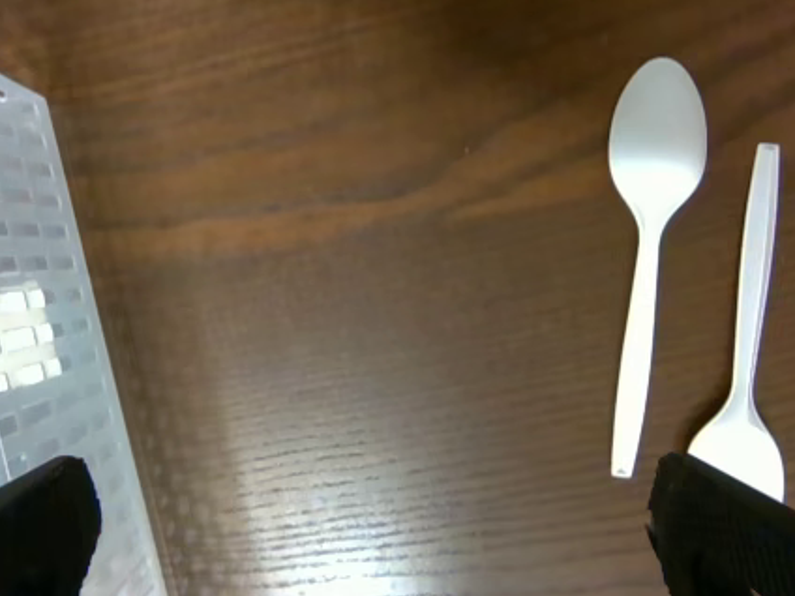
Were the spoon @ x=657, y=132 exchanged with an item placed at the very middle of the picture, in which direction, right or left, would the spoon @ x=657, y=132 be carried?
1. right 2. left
2
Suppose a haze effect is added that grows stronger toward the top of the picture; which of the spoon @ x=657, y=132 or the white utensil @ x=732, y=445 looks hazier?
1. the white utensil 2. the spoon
2
